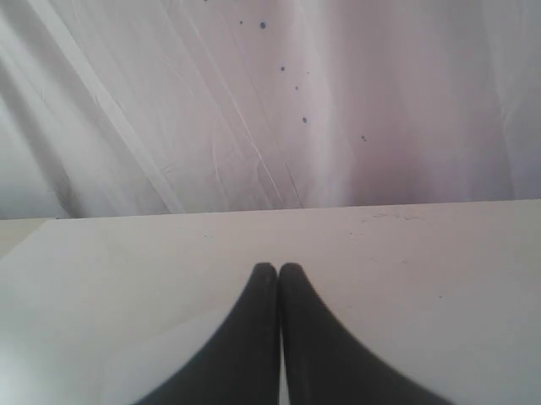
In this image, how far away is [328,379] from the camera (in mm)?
65

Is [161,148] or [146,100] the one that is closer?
[146,100]

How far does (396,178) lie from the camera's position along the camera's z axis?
778 millimetres

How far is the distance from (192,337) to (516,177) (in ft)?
1.882

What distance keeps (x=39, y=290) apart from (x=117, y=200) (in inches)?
14.90

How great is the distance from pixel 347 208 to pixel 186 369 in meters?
0.706

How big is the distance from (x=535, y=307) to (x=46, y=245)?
110.2 centimetres

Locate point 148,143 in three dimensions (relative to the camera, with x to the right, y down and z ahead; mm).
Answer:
(-302, -101, 1037)

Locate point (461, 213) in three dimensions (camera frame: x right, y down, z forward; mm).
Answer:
(293, 44, 643)

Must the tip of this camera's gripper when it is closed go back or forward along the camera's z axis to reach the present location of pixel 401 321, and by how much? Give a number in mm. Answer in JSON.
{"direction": "forward", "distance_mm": 400}

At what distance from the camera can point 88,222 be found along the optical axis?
1.150 meters

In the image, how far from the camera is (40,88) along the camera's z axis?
109.5 centimetres

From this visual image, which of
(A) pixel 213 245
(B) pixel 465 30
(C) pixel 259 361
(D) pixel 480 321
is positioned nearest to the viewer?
(C) pixel 259 361

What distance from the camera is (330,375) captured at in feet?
0.217

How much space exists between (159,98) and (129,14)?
17.8cm

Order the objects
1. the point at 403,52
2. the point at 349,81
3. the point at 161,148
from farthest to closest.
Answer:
the point at 161,148, the point at 349,81, the point at 403,52

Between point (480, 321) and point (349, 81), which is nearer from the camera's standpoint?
point (480, 321)

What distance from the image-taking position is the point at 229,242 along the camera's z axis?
2.650 feet

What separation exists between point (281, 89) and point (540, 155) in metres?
0.437

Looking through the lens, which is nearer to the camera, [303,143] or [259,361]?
[259,361]

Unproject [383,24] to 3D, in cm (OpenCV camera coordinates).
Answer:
(17.0, -24.1, 63.0)

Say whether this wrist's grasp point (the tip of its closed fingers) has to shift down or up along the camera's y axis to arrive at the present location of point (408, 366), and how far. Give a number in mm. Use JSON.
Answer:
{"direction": "down", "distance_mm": 170}

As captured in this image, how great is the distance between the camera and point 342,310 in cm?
56.9

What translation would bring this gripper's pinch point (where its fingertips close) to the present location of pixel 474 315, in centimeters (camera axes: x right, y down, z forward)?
(23.7, 12.0, 37.0)

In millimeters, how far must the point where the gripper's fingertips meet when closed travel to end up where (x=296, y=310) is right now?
32

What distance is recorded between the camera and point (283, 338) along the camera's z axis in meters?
0.100

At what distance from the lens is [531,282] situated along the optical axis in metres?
0.500
